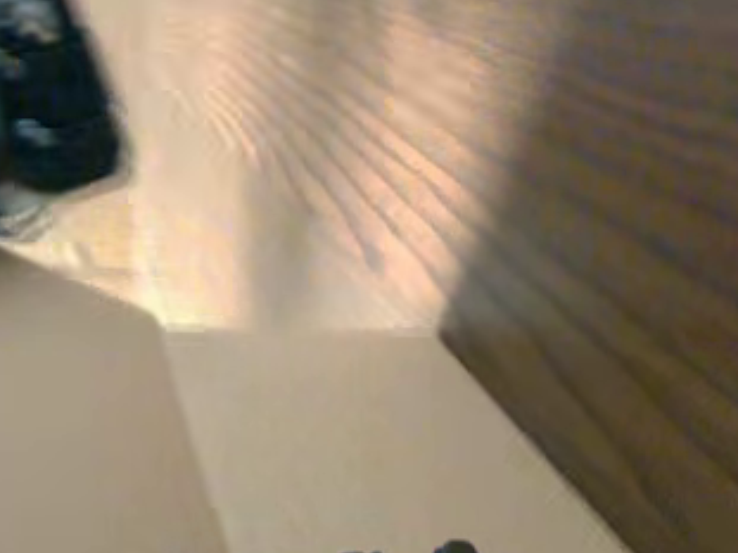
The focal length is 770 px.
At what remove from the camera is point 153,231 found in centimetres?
80.9

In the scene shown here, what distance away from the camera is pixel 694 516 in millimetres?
167

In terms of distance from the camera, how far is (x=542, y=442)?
0.217 metres

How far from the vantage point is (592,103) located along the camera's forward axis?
0.204 meters

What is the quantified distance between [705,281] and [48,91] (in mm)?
205

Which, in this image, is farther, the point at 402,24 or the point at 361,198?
the point at 361,198

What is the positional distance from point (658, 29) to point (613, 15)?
0.058 feet

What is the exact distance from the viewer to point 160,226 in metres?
0.780

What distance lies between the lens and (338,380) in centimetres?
23.6

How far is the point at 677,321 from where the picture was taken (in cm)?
17.4

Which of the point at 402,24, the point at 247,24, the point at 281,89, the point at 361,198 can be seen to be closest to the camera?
the point at 402,24

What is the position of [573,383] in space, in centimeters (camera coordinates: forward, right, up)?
(20.6, 5.5, -2.9)

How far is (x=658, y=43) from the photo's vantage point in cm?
18.3

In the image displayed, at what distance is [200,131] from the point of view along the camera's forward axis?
0.622m

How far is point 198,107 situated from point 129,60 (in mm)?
337

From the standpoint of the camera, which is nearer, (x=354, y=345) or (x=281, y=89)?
(x=354, y=345)

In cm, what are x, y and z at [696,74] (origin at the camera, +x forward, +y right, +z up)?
(17.3, 7.3, 4.5)

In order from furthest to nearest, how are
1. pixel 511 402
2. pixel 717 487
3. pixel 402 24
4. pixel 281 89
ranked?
pixel 281 89 > pixel 402 24 > pixel 511 402 > pixel 717 487

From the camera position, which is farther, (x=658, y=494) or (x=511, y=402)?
(x=511, y=402)

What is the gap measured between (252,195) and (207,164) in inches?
5.20

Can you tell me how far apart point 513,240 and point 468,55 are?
6.9cm

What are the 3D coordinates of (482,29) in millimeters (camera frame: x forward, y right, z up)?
(254, 37, 80)

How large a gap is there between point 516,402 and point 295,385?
6.6 cm
